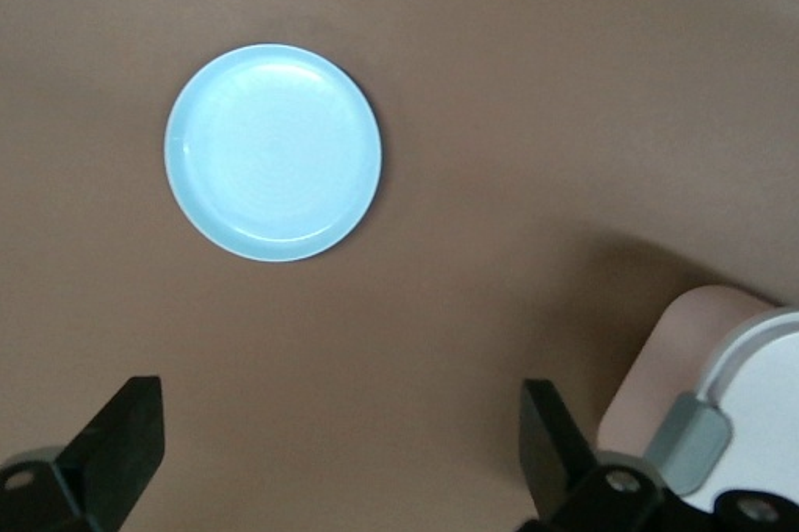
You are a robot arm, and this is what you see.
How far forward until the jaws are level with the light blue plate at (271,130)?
368mm
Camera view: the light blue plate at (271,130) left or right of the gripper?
left
